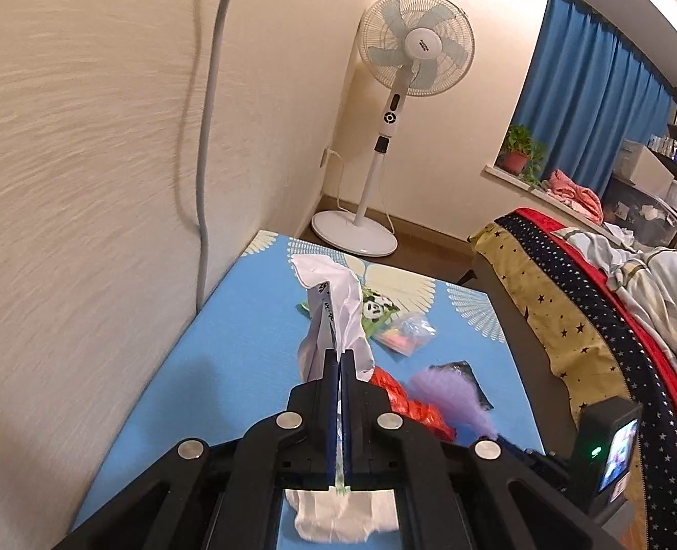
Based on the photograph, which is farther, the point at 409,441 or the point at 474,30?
the point at 474,30

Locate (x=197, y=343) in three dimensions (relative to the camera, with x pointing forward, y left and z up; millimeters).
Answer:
(320, 156, -75)

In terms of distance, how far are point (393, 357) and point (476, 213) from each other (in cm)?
140.1

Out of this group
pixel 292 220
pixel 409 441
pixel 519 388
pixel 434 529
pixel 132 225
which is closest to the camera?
pixel 434 529

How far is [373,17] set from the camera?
0.830m

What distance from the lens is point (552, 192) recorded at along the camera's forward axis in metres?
1.572

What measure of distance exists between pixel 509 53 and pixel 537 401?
1491 mm

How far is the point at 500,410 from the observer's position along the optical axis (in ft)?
1.163

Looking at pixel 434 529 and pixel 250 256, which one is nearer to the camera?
pixel 434 529

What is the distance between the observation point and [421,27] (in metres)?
0.824

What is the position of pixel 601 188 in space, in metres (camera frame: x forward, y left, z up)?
(1.816, -2.127, 0.713)

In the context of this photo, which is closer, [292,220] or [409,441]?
[409,441]

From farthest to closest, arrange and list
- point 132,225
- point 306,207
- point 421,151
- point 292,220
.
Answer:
point 421,151, point 306,207, point 292,220, point 132,225

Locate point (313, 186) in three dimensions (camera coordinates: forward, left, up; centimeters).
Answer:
(121.7, 9.7, 35.1)

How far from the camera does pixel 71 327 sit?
140 millimetres

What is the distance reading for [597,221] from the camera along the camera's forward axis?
1.429 meters

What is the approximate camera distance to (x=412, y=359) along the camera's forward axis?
40.6cm

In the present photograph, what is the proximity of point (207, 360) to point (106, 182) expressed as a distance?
0.717ft

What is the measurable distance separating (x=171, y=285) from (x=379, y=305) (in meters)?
0.284

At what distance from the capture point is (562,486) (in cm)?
13.5

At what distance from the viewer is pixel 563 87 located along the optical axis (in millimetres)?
1554

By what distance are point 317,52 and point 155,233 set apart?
506 millimetres

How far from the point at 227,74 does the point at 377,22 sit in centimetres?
95.8
